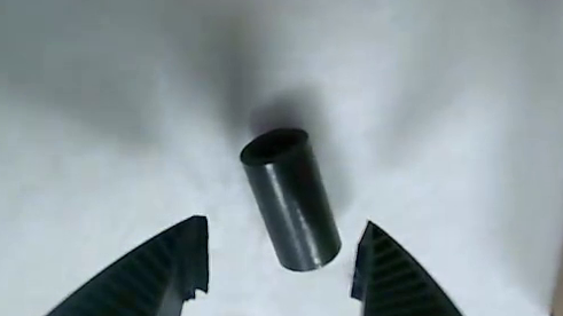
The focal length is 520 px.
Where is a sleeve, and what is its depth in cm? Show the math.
Pixel: (290, 199)
Opposite edges: (268, 132), (319, 267)
Span in pixels = sqrt((319 - 268)**2 + (267 - 132)**2) = 144 px
Physical span ~ 3.7 cm
Distance from the camera = focal length * physical span / span in pixels = 520 * 3.7 / 144 = 13.4 cm
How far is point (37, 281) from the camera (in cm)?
15.7
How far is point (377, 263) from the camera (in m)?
0.114
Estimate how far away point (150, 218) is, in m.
0.146
